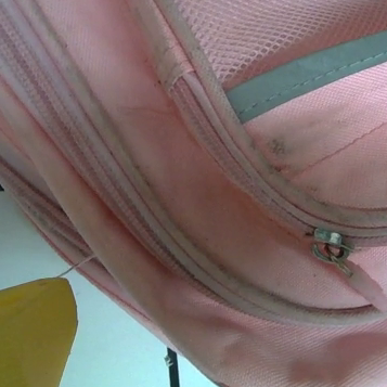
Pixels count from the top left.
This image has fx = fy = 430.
In this picture, the bag located at (345, 13) is left of the gripper or right?
=> right
In the end effector frame, what up/down move lines me up with the bag located at (345, 13), in centimetres? A rough figure will do. Number only. Positive means down.
=> -5
Determine if the end effector, advanced 10 centimetres along its pointing direction, would still be short of the bag located at (345, 13). Reply YES or NO.
=> NO
